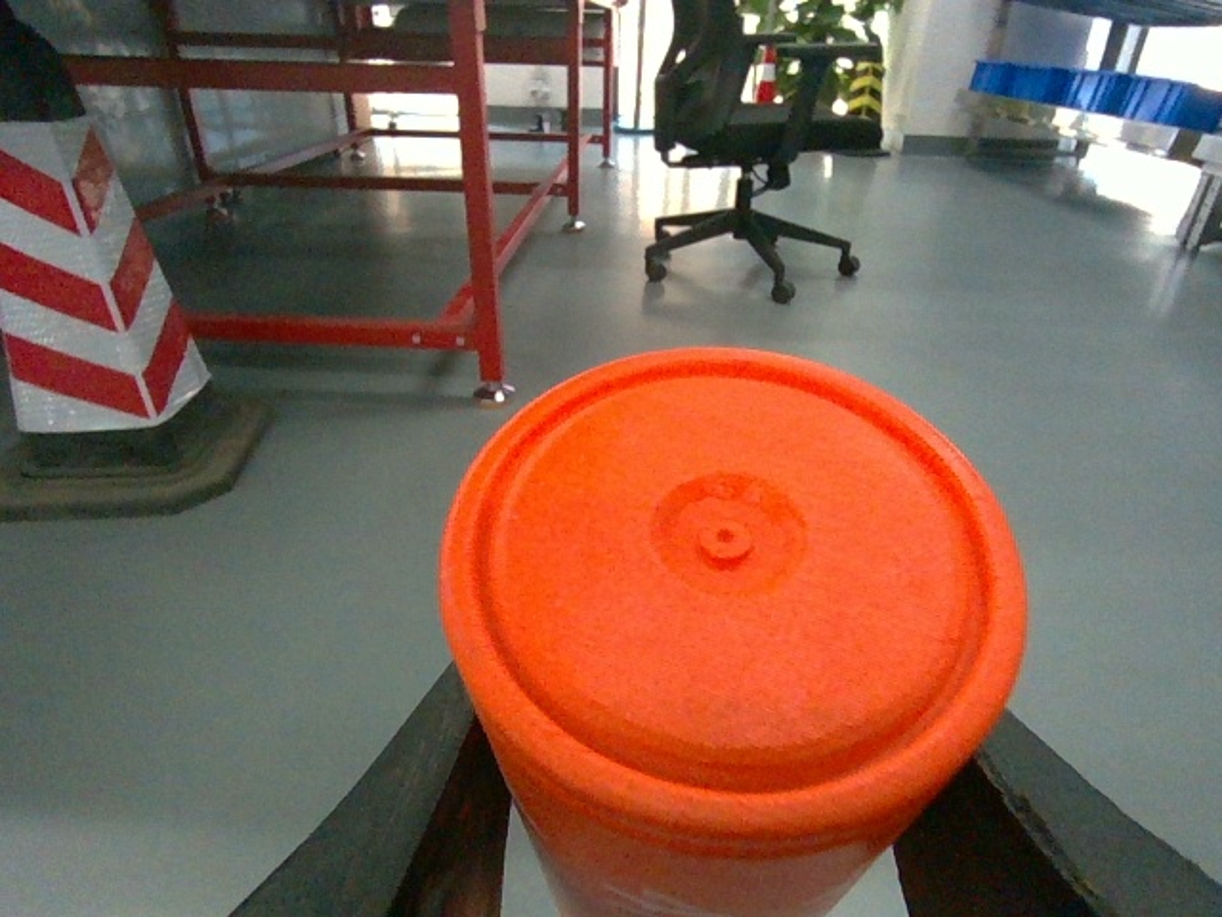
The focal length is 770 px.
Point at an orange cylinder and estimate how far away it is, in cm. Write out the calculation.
Pixel: (736, 602)
Opposite edges: (447, 632), (1024, 632)
Size in the image = 1024 - 447 = 577 px
Real size ≈ 4.7 cm
Depth = focal length × real size / size in the image = 770 × 4.7 / 577 = 6.3 cm
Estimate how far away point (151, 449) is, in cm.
116.3
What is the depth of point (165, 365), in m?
1.171
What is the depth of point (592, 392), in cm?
7.3
